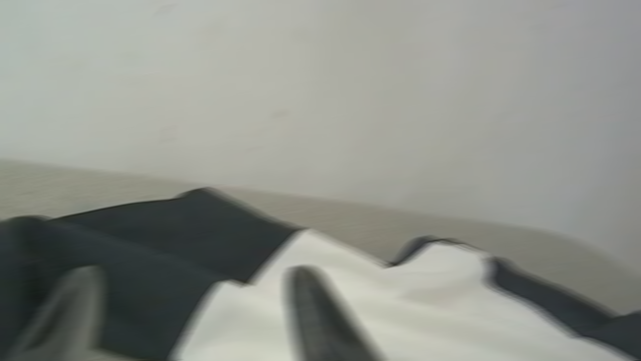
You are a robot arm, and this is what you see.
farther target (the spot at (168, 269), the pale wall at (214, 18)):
pale wall at (214, 18)
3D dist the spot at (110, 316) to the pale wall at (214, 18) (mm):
364
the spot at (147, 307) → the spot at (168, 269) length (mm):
22
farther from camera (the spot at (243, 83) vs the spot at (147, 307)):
spot at (243, 83)
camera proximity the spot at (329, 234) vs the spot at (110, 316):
spot at (110, 316)
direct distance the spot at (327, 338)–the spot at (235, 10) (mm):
465
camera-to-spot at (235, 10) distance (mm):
495
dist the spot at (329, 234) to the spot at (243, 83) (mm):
220
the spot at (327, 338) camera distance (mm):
84
